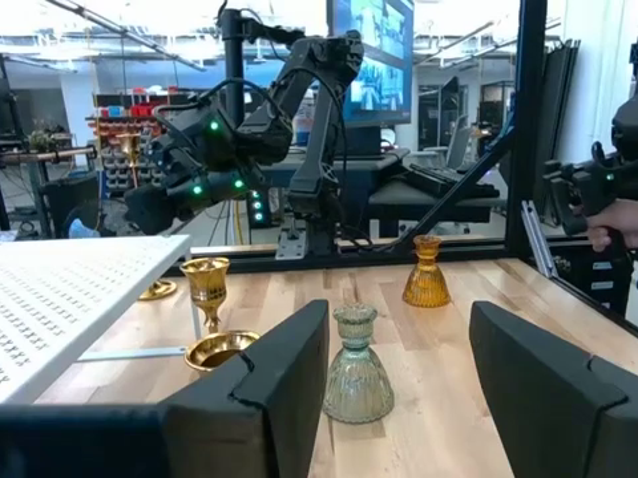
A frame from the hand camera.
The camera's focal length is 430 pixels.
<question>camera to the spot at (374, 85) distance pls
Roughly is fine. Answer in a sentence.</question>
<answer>The picture puts the spot at (374, 85) at a depth of 120 cm.</answer>
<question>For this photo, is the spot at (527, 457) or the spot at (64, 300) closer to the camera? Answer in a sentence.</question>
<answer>Depth-wise, of the spot at (527, 457) and the spot at (64, 300), the nearer is the spot at (527, 457).</answer>
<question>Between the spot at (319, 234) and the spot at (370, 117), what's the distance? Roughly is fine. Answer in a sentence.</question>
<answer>The 3D distance between the spot at (319, 234) and the spot at (370, 117) comes to 55 cm.</answer>
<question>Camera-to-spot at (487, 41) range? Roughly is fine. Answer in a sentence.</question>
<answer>The z-distance from the camera to the spot at (487, 41) is 350 cm.</answer>
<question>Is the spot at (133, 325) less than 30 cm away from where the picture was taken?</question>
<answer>No</answer>
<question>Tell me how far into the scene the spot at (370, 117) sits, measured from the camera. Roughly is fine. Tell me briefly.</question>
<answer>The depth at the spot at (370, 117) is 121 cm.</answer>
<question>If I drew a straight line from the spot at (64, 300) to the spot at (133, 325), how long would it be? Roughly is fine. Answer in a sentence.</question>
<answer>The vector from the spot at (64, 300) to the spot at (133, 325) has a length of 27 cm.</answer>
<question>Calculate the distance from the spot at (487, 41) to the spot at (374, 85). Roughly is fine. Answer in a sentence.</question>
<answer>The spot at (487, 41) and the spot at (374, 85) are 291 cm apart.</answer>
